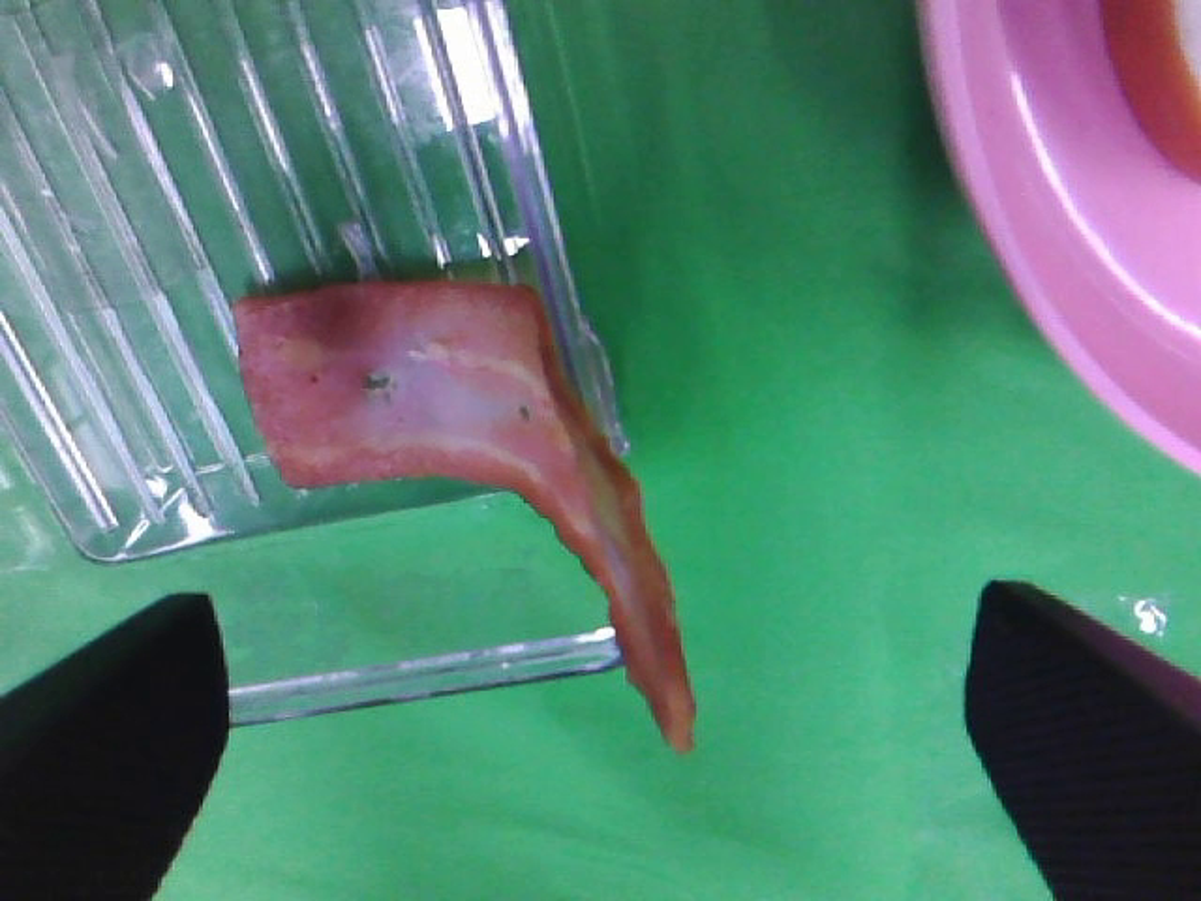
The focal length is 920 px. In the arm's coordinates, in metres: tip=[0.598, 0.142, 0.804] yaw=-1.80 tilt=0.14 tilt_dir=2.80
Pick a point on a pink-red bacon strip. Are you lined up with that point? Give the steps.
Pink-red bacon strip: pixel (378, 380)
Where the gripper would land: (597, 503)
Offset right in the picture ≈ -0.042 m
Offset up in the picture ≈ 0.005 m
Picture right, in the arm's axes = (cos(yaw), sin(yaw)) = (cos(-1.80), sin(-1.80)) = (-0.227, -0.974)
Picture up, in the arm's axes = (-sin(yaw), cos(yaw)) = (0.974, -0.227)
Move = offset right · picture right + offset up · picture up = -0.042 · (-0.227, -0.974) + 0.005 · (0.974, -0.227) = (0.014, 0.040) m
New position = tip + move = (0.598, 0.142) + (0.014, 0.040) = (0.612, 0.182) m
Distance to move = √(0.014² + 0.040²) = 0.042 m
Lined up (within 0.02 m)? 0.042 ≥ 0.02, so no
